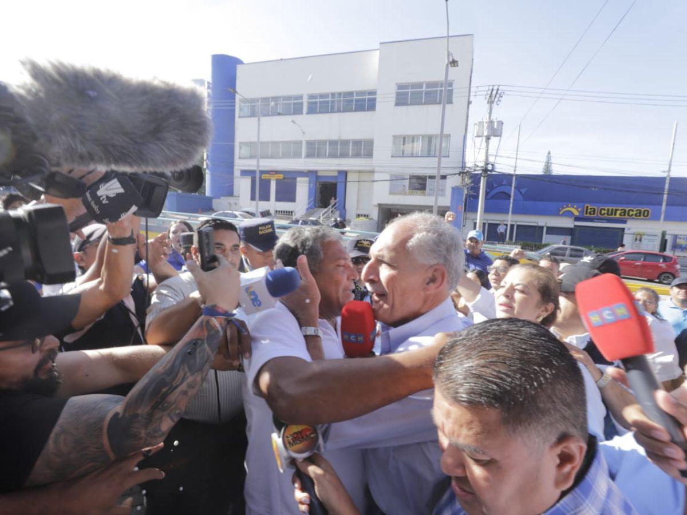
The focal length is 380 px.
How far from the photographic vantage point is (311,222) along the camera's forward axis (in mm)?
23703

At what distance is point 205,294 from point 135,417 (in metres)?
0.46

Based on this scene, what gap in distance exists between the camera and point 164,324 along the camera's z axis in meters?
1.84

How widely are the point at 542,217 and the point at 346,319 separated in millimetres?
32889

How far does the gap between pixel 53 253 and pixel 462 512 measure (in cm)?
129

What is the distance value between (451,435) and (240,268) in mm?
3449

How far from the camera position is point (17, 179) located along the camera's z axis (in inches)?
35.8

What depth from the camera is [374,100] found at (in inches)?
1232

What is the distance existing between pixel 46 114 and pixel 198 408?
5.77ft

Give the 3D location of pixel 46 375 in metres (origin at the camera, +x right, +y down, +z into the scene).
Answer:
(-1.07, 0.42, 1.37)

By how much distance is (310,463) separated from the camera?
1.32 metres

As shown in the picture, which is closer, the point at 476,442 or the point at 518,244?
the point at 476,442

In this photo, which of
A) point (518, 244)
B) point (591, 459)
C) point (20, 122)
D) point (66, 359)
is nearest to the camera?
point (20, 122)

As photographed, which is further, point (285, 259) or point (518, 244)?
point (518, 244)

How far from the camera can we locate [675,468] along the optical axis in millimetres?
980

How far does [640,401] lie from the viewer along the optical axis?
1.00 m

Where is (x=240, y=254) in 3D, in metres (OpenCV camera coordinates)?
(-0.93, -0.03, 3.46)

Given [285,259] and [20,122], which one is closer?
[20,122]

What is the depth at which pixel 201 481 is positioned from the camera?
6.97ft

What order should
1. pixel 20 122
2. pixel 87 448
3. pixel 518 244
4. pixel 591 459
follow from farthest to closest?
pixel 518 244 > pixel 87 448 > pixel 591 459 > pixel 20 122

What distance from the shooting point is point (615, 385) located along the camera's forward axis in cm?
156

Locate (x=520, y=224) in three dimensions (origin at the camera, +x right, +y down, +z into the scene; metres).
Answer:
(14.24, -2.69, 30.73)

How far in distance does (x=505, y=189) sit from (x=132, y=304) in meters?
32.5
